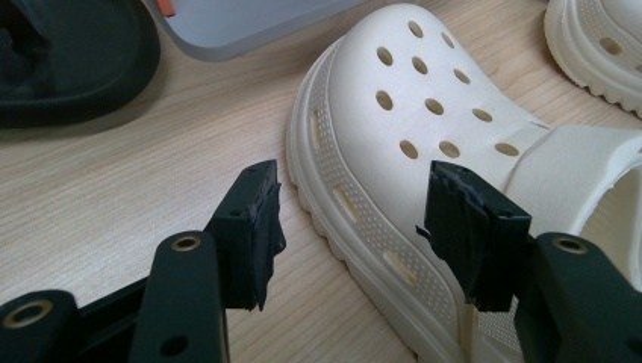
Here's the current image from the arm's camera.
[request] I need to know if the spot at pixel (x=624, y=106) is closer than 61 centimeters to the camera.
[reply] Yes.
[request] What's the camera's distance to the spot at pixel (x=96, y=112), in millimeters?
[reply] Estimated at 162 millimeters.
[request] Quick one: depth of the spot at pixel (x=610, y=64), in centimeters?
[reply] Maybe 26.8 centimeters.
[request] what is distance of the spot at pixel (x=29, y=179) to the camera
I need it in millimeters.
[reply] Maybe 153 millimeters.
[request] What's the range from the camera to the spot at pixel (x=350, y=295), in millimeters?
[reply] 170 millimeters.
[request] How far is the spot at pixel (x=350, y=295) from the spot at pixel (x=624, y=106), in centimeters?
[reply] Best guess: 29.4 centimeters.
